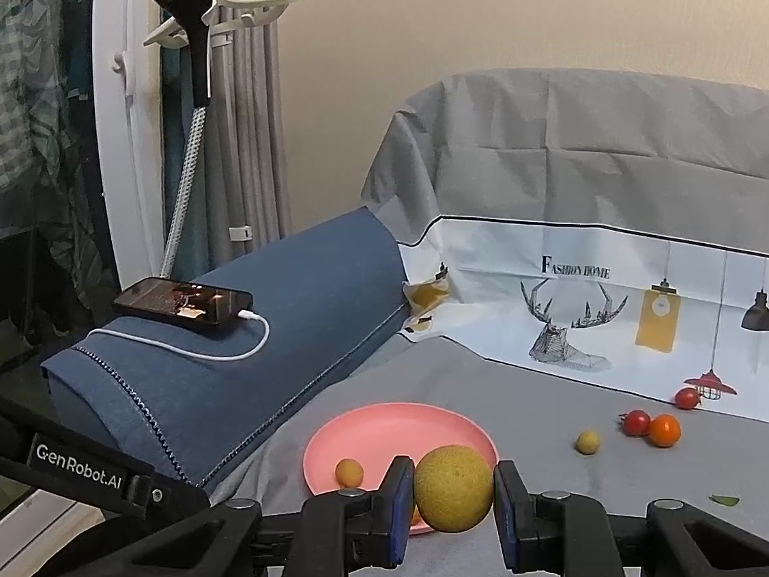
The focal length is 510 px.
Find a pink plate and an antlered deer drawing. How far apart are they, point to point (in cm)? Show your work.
Pink plate: pixel (370, 435), depth ≈ 55.9 cm
Antlered deer drawing: pixel (553, 348), depth ≈ 75.9 cm
Offset in the image plane ≈ 25.9 cm
Depth offset = 75.9 - 55.9 = 20.0 cm
Straight-line distance = √(offset in the image plane² + depth offset²) = √(25.9² + 20.0²) = 32.7 cm
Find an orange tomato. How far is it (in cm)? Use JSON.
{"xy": [662, 429], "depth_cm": 55.3}
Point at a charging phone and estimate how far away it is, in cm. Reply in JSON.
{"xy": [192, 305], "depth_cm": 47.9}
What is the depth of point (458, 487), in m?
0.125
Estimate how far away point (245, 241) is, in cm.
96.6
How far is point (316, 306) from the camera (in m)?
0.615
